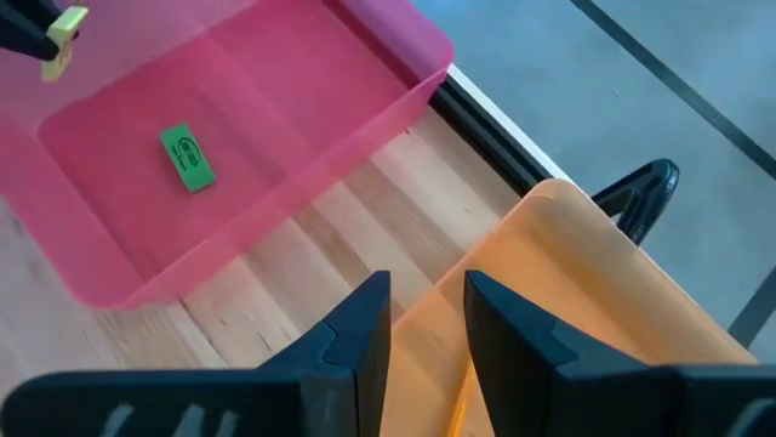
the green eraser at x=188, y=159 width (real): 2.0 cm
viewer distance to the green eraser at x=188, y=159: 27.3 cm
